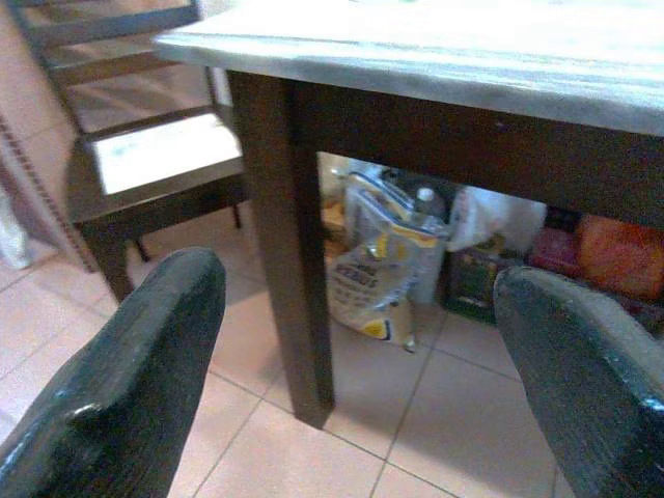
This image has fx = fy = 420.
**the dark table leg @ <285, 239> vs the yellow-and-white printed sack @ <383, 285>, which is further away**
yellow-and-white printed sack

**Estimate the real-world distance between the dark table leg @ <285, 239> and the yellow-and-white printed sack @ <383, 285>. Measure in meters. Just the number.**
0.442

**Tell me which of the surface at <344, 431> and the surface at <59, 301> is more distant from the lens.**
surface at <59, 301>

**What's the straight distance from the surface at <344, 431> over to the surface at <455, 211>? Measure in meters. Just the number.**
0.509

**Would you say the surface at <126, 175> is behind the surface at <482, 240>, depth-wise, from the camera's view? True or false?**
false

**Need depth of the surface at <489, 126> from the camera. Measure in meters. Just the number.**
0.306

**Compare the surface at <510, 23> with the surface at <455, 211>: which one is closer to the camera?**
surface at <510, 23>

